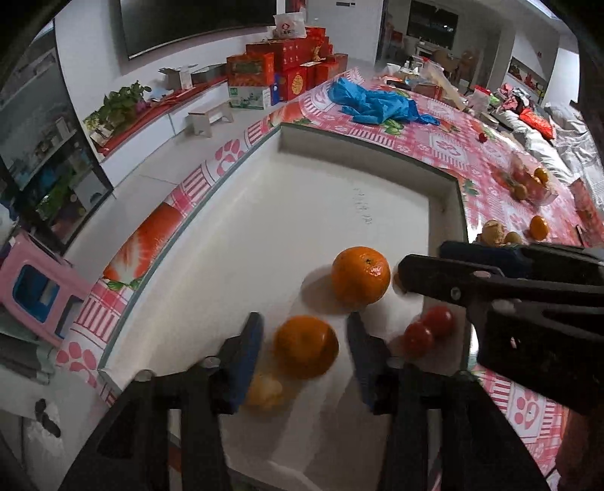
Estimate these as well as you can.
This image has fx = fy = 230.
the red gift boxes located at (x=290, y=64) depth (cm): 145.1
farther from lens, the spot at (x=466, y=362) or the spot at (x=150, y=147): spot at (x=150, y=147)
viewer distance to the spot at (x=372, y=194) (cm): 21.8
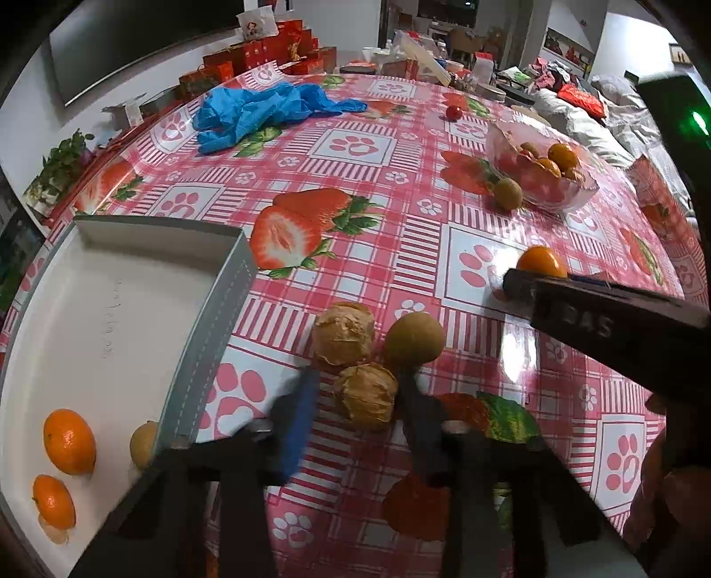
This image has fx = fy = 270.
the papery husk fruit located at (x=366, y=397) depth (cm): 10.1
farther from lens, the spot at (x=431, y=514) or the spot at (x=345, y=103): spot at (x=345, y=103)
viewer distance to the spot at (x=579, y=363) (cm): 13.3
